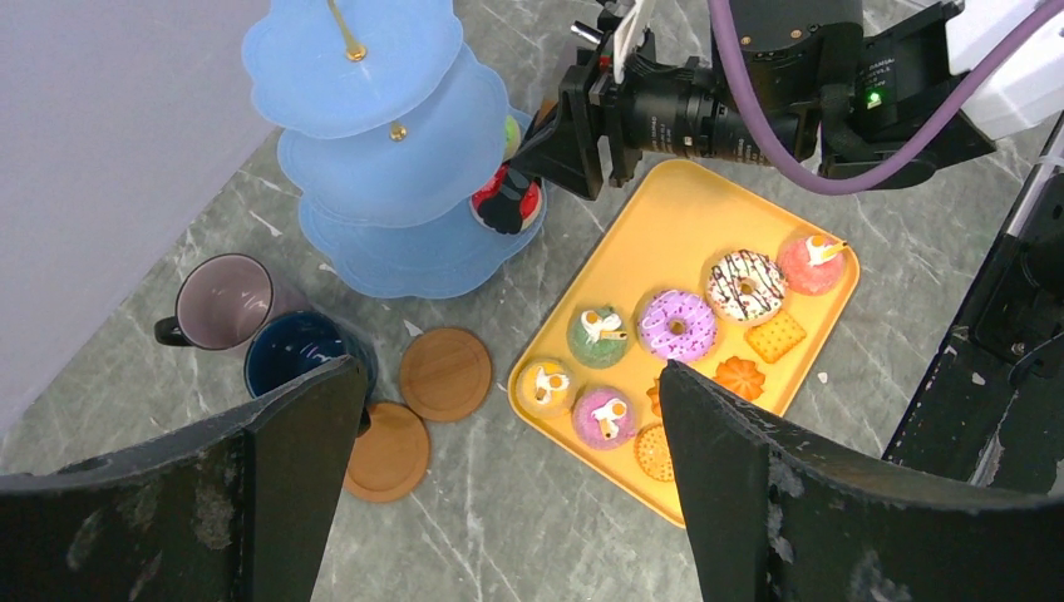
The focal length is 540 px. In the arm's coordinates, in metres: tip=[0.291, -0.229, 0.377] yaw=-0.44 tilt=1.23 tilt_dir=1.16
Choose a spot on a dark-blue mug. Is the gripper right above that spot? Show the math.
Dark-blue mug: pixel (300, 339)
Spot straight below the gripper: (559, 457)
Gap right in the picture ≈ -0.233 m
Gap up in the picture ≈ 0.099 m
Picture right, in the arm's axes = (cos(yaw), sin(yaw)) = (cos(-0.44), sin(-0.44)) = (0.905, -0.426)
Picture up, in the arm's axes = (-sin(yaw), cos(yaw)) = (0.426, 0.905)
Move = gap right * picture right + gap up * picture up = -0.233 * (0.905, -0.426) + 0.099 * (0.426, 0.905) = (-0.169, 0.189) m
New position = tip + move = (0.291, -0.229) + (-0.169, 0.189) = (0.122, -0.040) m
Length of the move = sqrt((-0.169)^2 + 0.189^2) = 0.254 m
Lined up (within 0.02 m)? 0.254 >= 0.02, so no
